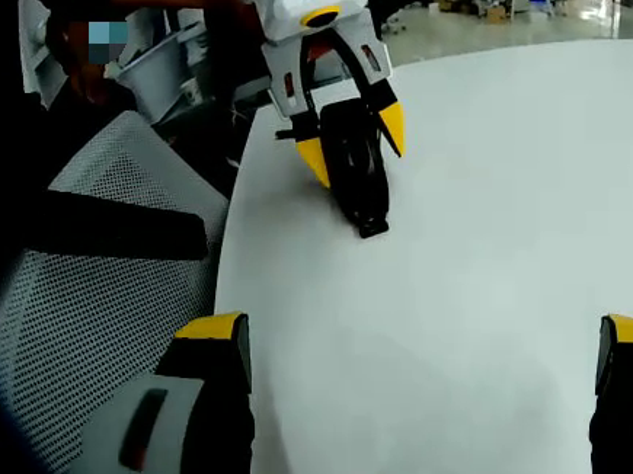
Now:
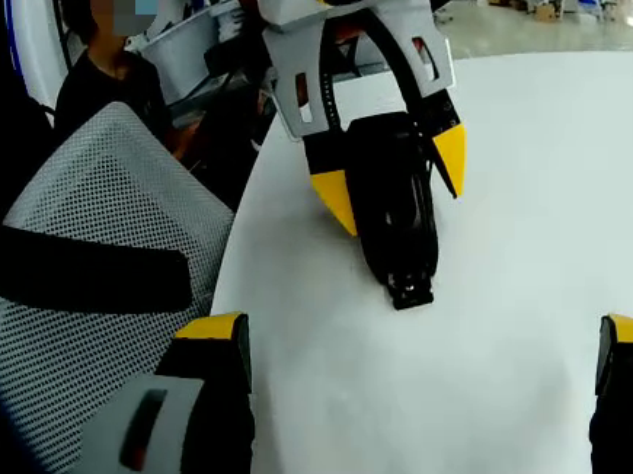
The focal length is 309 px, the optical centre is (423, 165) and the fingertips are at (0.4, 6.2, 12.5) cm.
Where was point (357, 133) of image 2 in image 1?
[327, 113]
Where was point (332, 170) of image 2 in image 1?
[311, 138]
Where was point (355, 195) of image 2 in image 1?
[329, 154]
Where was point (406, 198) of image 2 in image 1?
[364, 150]
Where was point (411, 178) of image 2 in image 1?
[366, 141]
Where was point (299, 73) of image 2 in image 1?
[287, 73]
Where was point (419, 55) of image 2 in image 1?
[367, 57]
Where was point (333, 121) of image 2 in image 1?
[311, 105]
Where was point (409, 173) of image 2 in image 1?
[365, 138]
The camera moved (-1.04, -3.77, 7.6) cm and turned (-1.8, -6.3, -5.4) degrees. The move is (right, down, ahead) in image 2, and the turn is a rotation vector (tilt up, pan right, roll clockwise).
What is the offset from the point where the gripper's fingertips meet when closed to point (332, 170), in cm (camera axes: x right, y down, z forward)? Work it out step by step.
Match in image 1: (311, 138)
Lens distortion: small
Without the rotation = (311, 138) rotated by (1.8, 6.3, 5.4) degrees = (351, 121)
Parallax in y = 121 - 170 = -49 px
Pixels from centre = 121 - 165 = -44 px
Depth = (focal length × move down - pixels from centre × move ahead) / parallax = (309 × (-3.77) - (-44) × 7.6) / (-49) = (-1164.93 - (-334.4)) / (-49) = -830.53 / (-49) = 16.9 cm
Right of the camera = (x - centre x) × depth / focal length = (332 - 423) × 16.9 / 309 = -5.0 cm
Down from the camera = (y - centre y) × depth / focal length = (170 - 165) × 16.9 / 309 = 0.3 cm
From the fingertips = (right, down, depth) - fingertips = (-5.0, 0.3, 16.9) - (0.4, 6.2, 12.5) = (-5.4, -5.9, 4.4) cm
Would the fingertips close on that exact spot? no
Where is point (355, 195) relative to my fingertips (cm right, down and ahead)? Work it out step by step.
Match in image 1: (329, 154)
Lens distortion: small
Without the rotation = (329, 154) rotated by (1.8, 6.3, 5.4) degrees = (367, 138)
Parallax in y = 138 - 195 = -57 px
Pixels from centre = 138 - 165 = -27 px
Depth = (focal length × move down - pixels from centre × move ahead) / parallax = (309 × (-3.77) - (-27) × 7.6) / (-57) = (-1164.93 - (-205.2)) / (-57) = -959.73 / (-57) = 16.8 cm
Right of the camera = (x - centre x) × depth / focal length = (355 - 423) × 16.8 / 309 = -3.7 cm
Down from the camera = (y - centre y) × depth / focal length = (195 - 165) × 16.8 / 309 = 1.6 cm
From the fingertips = (right, down, depth) - fingertips = (-3.7, 1.6, 16.8) - (0.4, 6.2, 12.5) = (-4.1, -4.6, 4.3) cm
Would the fingertips close on that exact spot? no
